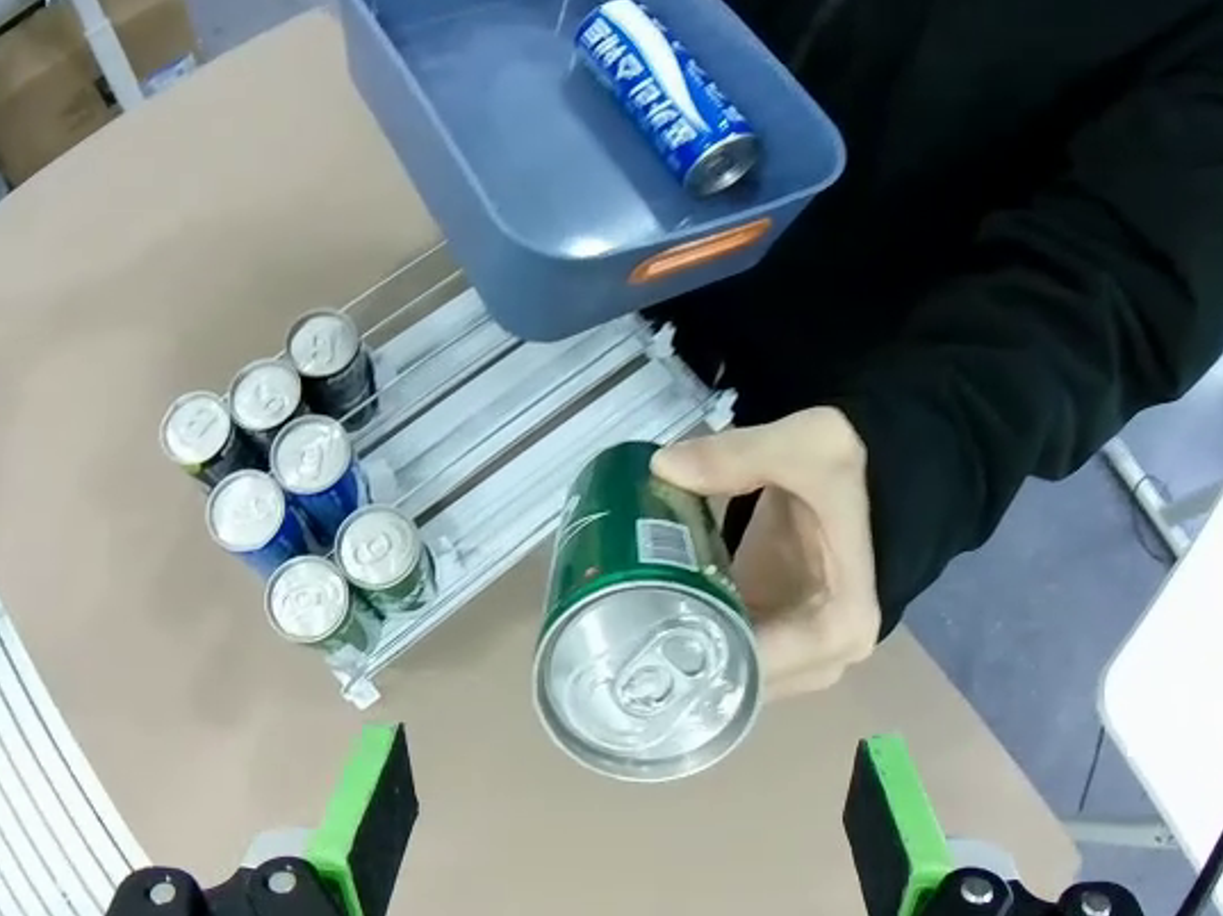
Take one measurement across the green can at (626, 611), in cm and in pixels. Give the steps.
Actual size ≈ 4.2 cm
Edges: (545, 611), (743, 611)
Size in the image = 743 − 545 = 198 px
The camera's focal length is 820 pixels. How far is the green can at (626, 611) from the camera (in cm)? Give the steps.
Depth = focal length × actual size ÷ size in the image = 820 × 4.2 ÷ 198 = 17.4 cm
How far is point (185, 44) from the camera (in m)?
1.516
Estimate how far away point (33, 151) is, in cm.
144.3
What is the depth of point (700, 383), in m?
0.678
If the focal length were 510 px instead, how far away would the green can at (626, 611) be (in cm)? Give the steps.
Depth = focal length × actual size ÷ size in the image = 510 × 4.2 ÷ 198 = 10.8 cm
